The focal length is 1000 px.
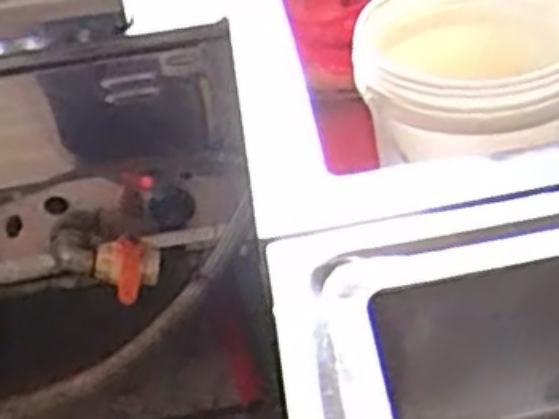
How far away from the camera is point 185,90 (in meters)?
1.277

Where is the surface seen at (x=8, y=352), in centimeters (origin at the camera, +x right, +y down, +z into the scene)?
(-37.1, 19.7, 145.3)

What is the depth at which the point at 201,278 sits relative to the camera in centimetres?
140.0

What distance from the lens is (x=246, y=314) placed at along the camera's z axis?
4.867 feet

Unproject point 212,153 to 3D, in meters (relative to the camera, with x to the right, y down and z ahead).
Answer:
(-0.087, -0.074, 1.339)

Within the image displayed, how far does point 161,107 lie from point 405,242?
0.545 metres

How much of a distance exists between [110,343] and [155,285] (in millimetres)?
106

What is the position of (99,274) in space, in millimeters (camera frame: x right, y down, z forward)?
(-238, 87, 1387)

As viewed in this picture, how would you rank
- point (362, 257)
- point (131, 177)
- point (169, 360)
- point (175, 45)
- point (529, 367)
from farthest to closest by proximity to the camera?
point (169, 360) → point (131, 177) → point (175, 45) → point (529, 367) → point (362, 257)

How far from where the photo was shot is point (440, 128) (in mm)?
1018

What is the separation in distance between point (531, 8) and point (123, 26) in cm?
48.5

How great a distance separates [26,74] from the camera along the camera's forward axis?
1.257 m

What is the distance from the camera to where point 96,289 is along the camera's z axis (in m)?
1.407

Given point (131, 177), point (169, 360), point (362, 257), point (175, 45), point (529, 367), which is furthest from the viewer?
point (169, 360)

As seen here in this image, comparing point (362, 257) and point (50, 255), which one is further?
point (50, 255)

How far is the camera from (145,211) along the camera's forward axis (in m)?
1.386

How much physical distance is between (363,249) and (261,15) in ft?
1.899

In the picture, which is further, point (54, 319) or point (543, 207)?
point (54, 319)

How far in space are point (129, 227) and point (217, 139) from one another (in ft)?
0.590

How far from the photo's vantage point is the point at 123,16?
3.899 ft

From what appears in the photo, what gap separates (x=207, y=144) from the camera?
132.8 centimetres

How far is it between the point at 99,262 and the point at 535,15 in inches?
25.89

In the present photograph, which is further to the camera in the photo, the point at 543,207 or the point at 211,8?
the point at 211,8
